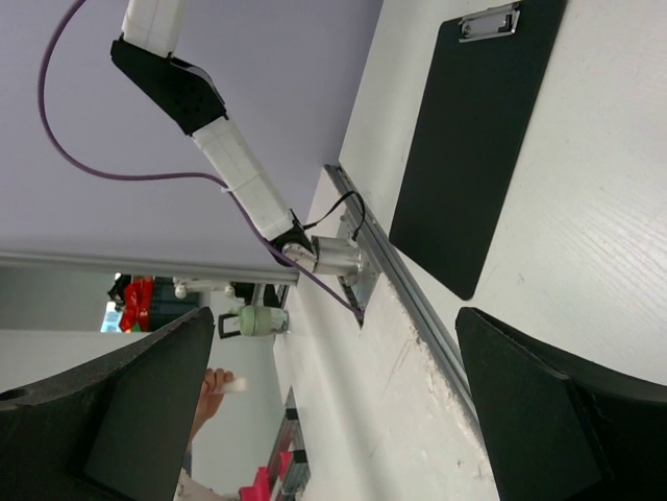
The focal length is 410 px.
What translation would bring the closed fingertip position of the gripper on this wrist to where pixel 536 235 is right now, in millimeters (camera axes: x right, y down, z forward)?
(180, -40, 219)

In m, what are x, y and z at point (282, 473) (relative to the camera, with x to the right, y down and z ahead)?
(-0.131, 0.516, 0.958)

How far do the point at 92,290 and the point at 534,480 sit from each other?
3816 mm

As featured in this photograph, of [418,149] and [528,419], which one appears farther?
[418,149]

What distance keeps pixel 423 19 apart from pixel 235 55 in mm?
356

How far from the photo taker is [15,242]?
2.808 feet

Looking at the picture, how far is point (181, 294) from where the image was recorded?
1712mm

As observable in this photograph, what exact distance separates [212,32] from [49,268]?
61.9 cm

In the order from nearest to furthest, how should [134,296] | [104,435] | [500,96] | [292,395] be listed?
[104,435] → [500,96] → [292,395] → [134,296]

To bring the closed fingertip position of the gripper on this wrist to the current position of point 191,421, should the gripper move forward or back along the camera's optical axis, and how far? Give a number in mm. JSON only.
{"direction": "back", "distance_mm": 21}

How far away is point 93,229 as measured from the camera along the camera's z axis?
0.88 m

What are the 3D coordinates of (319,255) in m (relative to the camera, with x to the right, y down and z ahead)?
(-0.032, 0.003, 0.675)

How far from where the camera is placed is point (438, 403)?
18.62 inches

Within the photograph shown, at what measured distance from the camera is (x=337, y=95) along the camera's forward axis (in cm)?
84.4

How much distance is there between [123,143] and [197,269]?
1.091 ft

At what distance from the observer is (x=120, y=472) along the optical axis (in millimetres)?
86

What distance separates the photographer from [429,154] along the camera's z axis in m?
0.54

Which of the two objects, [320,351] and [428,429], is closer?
[428,429]

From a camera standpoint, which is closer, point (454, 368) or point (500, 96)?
point (500, 96)

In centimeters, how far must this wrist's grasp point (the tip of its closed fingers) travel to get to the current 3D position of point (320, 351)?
74.1

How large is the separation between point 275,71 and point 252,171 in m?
0.32

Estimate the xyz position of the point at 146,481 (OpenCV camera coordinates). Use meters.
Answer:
(-0.046, 0.055, 0.097)

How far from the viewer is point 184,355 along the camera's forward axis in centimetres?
12.2

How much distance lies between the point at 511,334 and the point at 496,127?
1.217 feet

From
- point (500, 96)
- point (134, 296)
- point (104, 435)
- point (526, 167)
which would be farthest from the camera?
point (134, 296)

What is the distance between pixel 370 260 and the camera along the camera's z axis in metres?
0.67

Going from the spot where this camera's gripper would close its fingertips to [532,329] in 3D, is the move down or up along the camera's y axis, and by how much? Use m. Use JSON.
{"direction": "down", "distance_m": 0.044}
